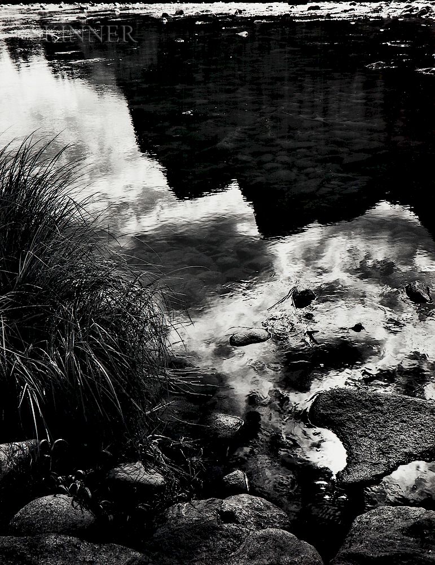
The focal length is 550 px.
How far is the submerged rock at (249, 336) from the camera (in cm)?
346.5
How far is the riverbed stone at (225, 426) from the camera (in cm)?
274.2
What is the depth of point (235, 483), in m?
2.40
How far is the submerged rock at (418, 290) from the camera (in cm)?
380.5
